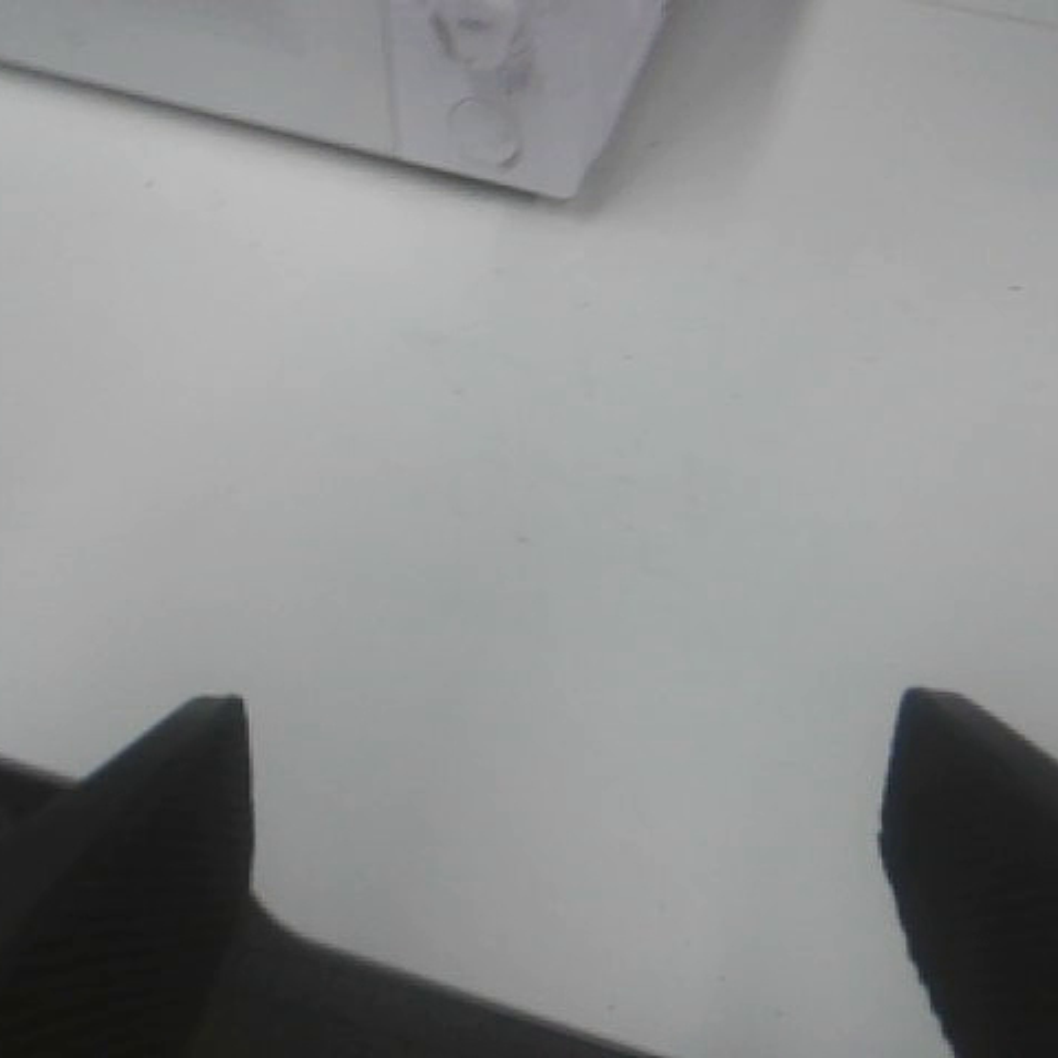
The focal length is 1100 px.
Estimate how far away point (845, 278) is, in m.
0.541
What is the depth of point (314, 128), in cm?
55.1
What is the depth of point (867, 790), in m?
0.397
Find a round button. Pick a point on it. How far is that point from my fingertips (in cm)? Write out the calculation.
Where the fingertips would meet: pixel (567, 772), depth ~ 12.0 cm
Round button: pixel (486, 126), depth ~ 51.5 cm
Ahead = object depth - fingertip depth = 51.5 - 12.0 = 39.5 cm
Right of the fingertips ~ -3.7 cm
Down from the fingertips ~ -19.9 cm
Total distance = sqrt(ahead**2 + right**2 + down**2) = sqrt(39.5**2 + (-3.7)**2 + (-19.9)**2) = 44.4 cm
